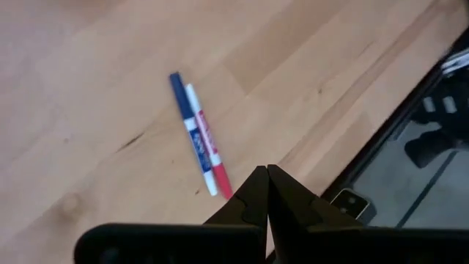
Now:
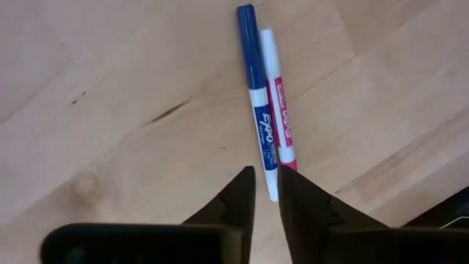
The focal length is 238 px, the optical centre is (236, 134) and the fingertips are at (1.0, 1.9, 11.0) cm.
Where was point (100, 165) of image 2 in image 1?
[82, 186]
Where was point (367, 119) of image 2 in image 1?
[263, 131]
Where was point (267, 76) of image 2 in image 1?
[193, 111]
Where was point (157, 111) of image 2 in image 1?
[123, 140]
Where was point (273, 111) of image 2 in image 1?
[201, 132]
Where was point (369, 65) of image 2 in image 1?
[256, 99]
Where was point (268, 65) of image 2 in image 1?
[193, 105]
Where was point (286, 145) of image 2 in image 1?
[213, 153]
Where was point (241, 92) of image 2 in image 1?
[178, 123]
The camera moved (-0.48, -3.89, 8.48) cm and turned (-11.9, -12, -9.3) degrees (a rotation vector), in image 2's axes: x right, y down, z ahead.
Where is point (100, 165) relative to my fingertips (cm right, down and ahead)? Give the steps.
Same point in image 1: (82, 186)
Lens distortion: small
With the camera's turn undone = (82, 186) rotated by (11.9, 12, 9.3) degrees = (145, 114)
Shift in y = 114 − 165 = -51 px
Pixels from centre = 114 − 134 = -20 px
Depth = (focal length × move down − pixels from centre × move ahead) / shift = (238 × (-3.89) − (-20) × 8.48) / (-51) = (-925.82 − (-169.6)) / (-51) = -756.22 / (-51) = 14.8 cm
Right of the camera ≈ -8.6 cm
Down from the camera ≈ 2.0 cm
Offset = (right, down, depth) − fingertips = (-8.6, 2.0, 14.8) − (1.0, 1.9, 11.0) = (-9.6, 0.1, 3.8) cm
If I closed now, would that point be between the fingertips? no
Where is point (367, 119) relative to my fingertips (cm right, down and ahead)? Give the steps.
Same point in image 1: (263, 131)
Lens distortion: small
With the camera's turn undone = (263, 131) rotated by (11.9, 12, 9.3) degrees = (321, 88)
Shift in x = 321 − 367 = -46 px
Pixels from centre = 321 − 236 = 85 px
Depth = (focal length × move right − pixels from centre × move ahead) / shift = (238 × (-0.48) − 85 × 8.48) / (-46) = (-114.24 − 720.8) / (-46) = -835.04 / (-46) = 18.2 cm
Right of the camera = (x − centre x) × depth / focal length = (367 − 236) × 18.2 / 238 = 10.0 cm
Down from the camera = (y − centre y) × depth / focal length = (119 − 134) × 18.2 / 238 = -1.1 cm
Offset = (right, down, depth) − fingertips = (10.0, -1.1, 18.2) − (1.0, 1.9, 11.0) = (9.0, -3.0, 7.2) cm
If I closed now, would that point be between the fingertips? no
